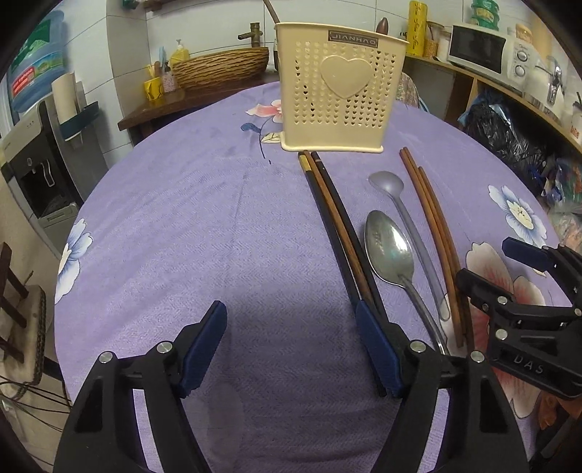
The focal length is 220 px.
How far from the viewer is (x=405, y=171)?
0.230 metres

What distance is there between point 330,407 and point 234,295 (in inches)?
3.43

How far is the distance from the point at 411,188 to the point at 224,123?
0.979 feet

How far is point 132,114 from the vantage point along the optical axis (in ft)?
1.887

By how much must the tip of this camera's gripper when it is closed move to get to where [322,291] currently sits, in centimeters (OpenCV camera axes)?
(1.9, -0.5, 0.6)

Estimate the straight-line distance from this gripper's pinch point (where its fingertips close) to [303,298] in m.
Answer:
0.008

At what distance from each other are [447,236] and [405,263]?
0.069 m

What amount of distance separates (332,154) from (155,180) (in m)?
0.213

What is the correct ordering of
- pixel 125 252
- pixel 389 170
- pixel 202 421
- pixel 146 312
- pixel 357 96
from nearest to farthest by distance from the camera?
1. pixel 202 421
2. pixel 146 312
3. pixel 125 252
4. pixel 357 96
5. pixel 389 170

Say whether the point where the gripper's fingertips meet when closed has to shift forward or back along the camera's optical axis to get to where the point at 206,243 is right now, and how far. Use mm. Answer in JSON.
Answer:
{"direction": "forward", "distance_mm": 29}

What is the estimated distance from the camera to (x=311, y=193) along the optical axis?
0.647 feet

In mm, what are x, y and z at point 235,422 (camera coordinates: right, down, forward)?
(-29, 92, 86)

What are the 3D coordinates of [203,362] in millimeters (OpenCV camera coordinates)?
(-37, 49, 78)

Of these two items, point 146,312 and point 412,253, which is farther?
point 412,253

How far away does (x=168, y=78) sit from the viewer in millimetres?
682

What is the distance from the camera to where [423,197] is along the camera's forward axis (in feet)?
0.634

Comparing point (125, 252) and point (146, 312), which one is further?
point (125, 252)

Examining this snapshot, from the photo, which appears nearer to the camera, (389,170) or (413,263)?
(413,263)

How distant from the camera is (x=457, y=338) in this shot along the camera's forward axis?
0.356 feet

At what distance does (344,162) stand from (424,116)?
0.374 meters

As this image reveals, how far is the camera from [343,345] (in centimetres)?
11.4

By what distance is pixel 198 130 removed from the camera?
1.004ft

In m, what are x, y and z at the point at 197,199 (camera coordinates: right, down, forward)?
(-0.088, -0.041, 0.193)

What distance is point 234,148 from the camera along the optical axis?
0.834 feet

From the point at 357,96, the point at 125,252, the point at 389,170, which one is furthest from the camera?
the point at 389,170

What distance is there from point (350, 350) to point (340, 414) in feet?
0.124

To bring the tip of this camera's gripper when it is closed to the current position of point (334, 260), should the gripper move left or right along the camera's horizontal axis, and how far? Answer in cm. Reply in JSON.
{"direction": "right", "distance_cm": 3.0}
